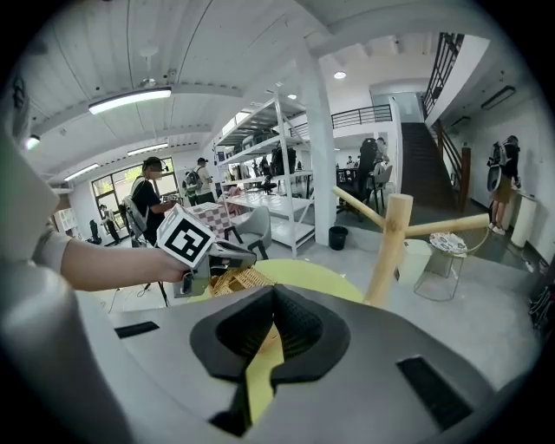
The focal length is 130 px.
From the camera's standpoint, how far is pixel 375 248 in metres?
1.454

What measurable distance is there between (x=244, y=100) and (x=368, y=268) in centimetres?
348.6

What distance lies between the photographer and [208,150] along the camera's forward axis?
4797 millimetres

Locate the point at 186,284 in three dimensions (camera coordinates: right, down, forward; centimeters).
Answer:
(-16.4, 11.9, 19.6)

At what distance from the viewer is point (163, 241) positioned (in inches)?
5.97

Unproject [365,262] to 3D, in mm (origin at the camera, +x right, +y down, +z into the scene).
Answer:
(1083, 520, 1369)

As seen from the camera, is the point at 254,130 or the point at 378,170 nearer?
the point at 378,170

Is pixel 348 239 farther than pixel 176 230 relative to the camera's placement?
Yes

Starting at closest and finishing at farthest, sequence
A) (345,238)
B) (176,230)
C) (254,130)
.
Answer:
(176,230), (345,238), (254,130)

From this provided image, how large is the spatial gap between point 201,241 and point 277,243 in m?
1.936

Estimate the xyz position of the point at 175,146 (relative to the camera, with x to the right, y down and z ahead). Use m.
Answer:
(-3.887, -2.842, 3.943)

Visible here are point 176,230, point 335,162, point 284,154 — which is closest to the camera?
point 176,230

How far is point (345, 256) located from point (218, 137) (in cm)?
663.3

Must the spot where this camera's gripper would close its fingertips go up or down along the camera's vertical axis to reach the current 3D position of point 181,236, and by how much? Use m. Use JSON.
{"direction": "up", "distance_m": 0.029}

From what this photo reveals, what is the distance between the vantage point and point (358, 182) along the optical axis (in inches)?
60.59

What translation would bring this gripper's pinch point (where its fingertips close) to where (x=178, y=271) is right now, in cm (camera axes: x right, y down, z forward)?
(-16.5, 3.9, 8.3)

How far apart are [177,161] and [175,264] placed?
5.953 m

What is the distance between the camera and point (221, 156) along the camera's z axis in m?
5.371

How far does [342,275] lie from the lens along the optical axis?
129.7 centimetres

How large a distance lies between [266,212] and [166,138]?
4670 millimetres

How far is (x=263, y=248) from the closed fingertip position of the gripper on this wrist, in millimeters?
887

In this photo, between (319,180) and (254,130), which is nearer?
(319,180)

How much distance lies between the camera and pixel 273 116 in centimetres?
151.1

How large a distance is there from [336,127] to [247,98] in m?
5.626

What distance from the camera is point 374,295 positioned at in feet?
0.380

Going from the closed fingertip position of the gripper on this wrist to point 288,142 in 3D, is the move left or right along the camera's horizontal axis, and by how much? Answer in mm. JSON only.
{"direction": "right", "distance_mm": 158}

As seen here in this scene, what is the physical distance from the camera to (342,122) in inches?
206.04
